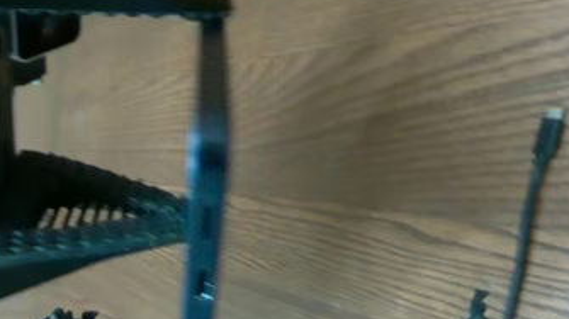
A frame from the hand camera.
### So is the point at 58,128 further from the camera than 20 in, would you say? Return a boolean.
True

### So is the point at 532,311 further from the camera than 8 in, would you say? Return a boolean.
True

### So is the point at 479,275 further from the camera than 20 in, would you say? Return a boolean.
False

